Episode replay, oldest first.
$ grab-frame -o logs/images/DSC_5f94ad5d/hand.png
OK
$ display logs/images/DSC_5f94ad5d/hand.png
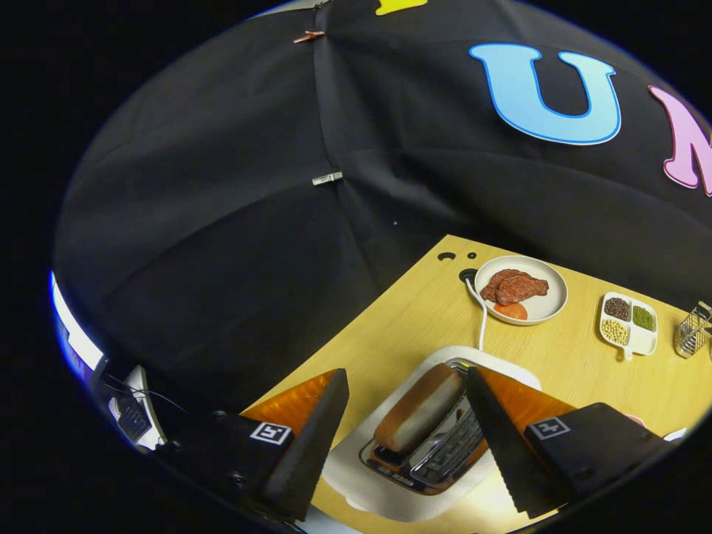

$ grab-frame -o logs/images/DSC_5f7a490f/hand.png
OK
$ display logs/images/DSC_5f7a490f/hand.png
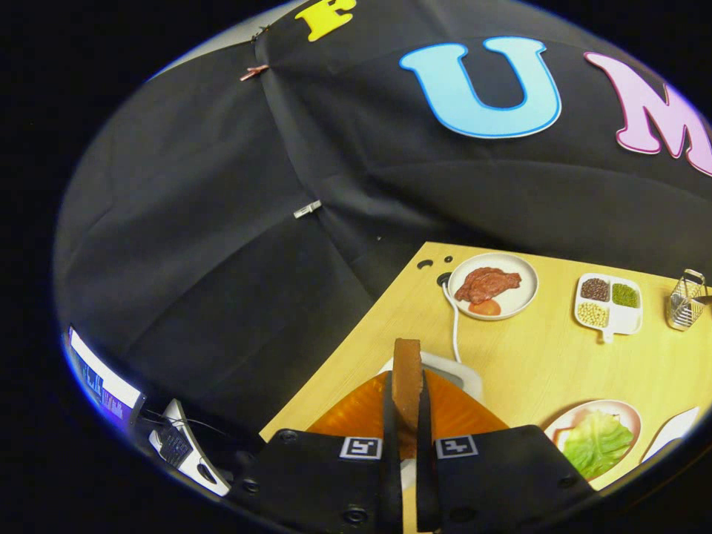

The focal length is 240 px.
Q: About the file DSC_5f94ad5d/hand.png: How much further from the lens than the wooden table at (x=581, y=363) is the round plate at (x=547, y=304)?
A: Roughly 126 mm
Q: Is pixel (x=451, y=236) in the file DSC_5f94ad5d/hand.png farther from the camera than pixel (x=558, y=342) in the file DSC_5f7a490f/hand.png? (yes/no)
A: Yes
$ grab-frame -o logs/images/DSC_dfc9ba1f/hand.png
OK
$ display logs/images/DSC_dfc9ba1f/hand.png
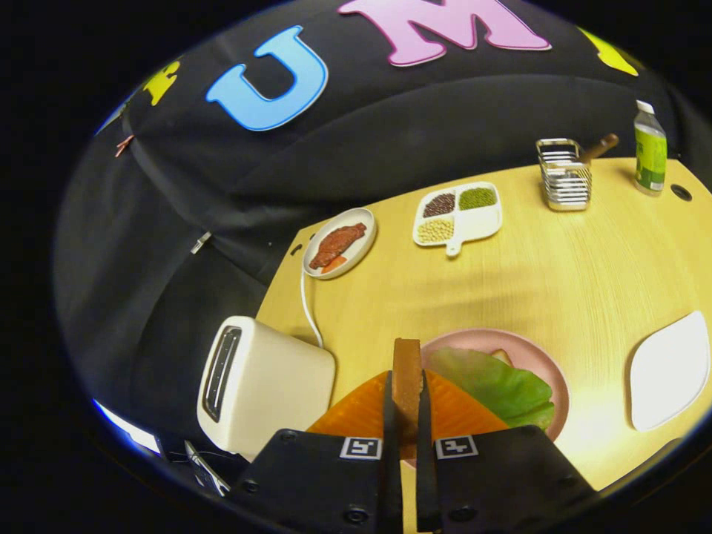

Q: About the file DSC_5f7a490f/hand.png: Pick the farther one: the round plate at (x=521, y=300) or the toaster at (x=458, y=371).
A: The round plate
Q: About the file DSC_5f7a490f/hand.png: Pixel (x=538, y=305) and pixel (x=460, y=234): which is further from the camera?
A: Pixel (x=460, y=234)
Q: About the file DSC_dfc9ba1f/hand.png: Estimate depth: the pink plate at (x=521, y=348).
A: Roughly 186 mm
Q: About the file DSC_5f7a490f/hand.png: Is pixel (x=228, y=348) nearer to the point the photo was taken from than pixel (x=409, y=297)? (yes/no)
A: No
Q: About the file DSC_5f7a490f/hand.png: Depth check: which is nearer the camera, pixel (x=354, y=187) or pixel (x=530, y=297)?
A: Pixel (x=530, y=297)
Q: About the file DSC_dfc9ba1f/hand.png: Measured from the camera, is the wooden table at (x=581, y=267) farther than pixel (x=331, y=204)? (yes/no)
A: No
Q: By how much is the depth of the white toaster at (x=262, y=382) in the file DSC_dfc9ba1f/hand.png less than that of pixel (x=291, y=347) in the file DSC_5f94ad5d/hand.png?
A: 592 mm
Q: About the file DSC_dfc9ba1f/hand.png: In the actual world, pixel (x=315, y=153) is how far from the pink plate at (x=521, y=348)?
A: Roughly 629 mm
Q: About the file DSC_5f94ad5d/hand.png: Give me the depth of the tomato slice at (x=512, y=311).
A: Roughly 384 mm
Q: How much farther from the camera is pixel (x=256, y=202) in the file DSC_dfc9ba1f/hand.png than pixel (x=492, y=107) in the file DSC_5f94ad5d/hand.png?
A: 402 mm
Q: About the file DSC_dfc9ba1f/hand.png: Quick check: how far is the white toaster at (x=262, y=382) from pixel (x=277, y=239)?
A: Roughly 771 mm
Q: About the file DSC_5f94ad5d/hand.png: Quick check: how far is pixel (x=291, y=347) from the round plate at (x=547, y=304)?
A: Roughly 812 mm
